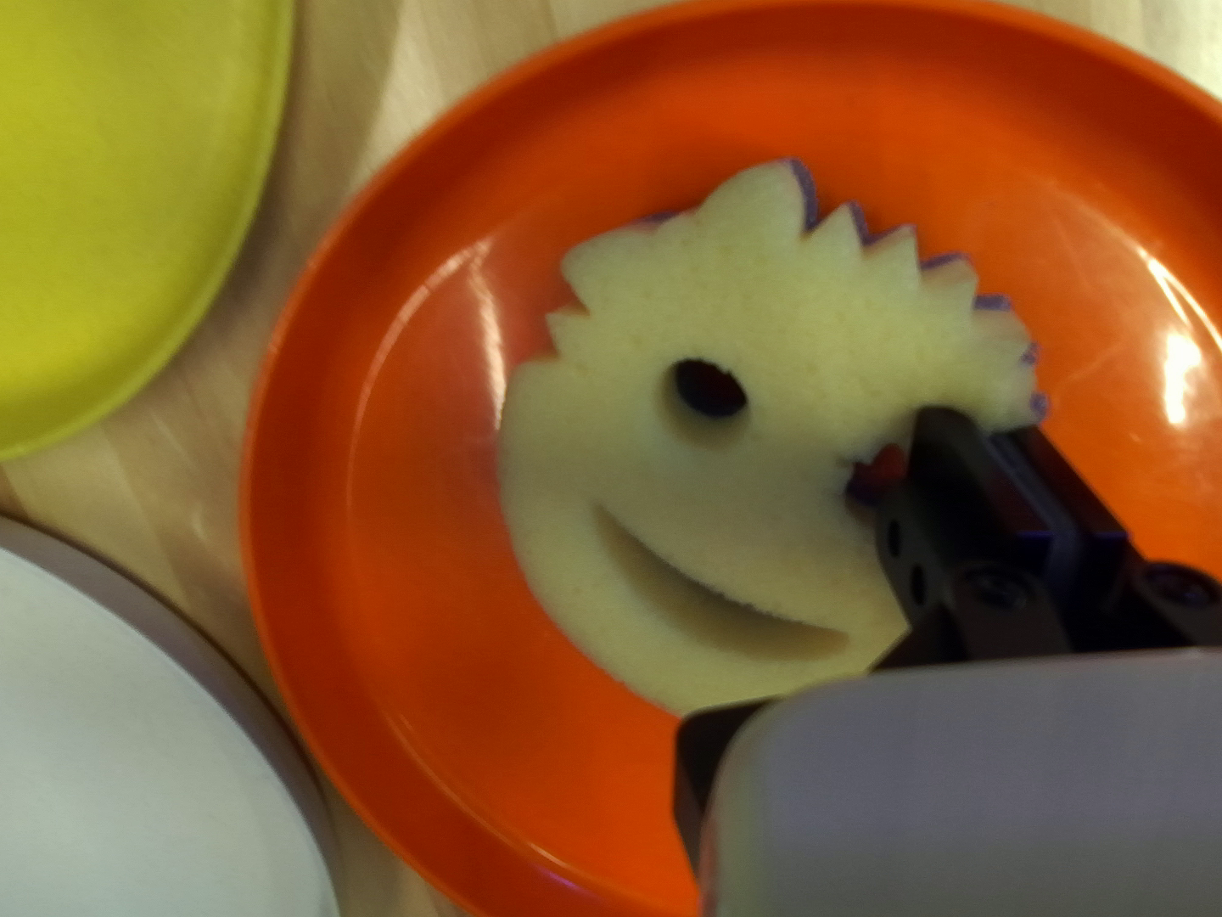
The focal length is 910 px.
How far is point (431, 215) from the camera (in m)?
0.189
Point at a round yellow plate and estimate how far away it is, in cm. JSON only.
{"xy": [33, 138], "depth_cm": 20.1}
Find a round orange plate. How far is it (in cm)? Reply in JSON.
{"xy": [1006, 135], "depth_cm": 17.3}
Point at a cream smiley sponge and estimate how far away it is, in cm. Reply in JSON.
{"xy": [763, 335], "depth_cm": 15.3}
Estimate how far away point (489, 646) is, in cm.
23.8
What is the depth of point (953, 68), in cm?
16.7
